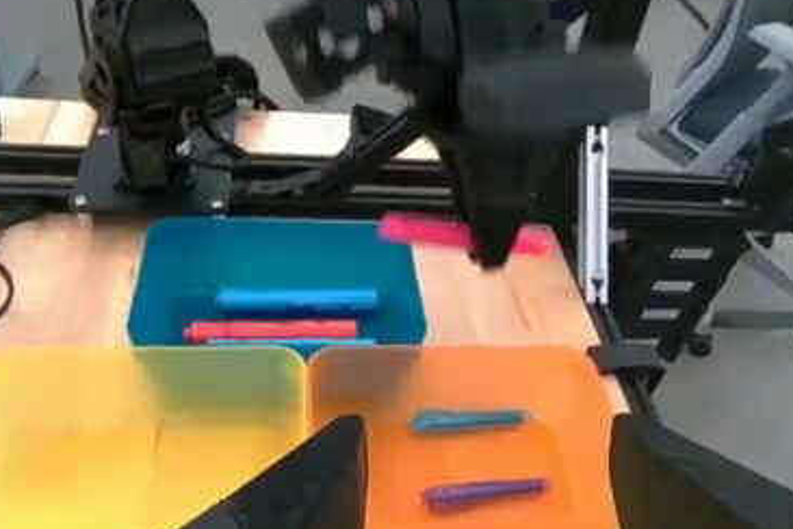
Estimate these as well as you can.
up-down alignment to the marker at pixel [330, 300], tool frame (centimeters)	down: 10.4
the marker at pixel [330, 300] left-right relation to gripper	left
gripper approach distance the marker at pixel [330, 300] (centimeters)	40.8
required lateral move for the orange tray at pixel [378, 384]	left
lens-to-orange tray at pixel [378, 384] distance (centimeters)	46.0
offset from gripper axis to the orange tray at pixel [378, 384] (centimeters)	left: 4.6 and down: 13.5
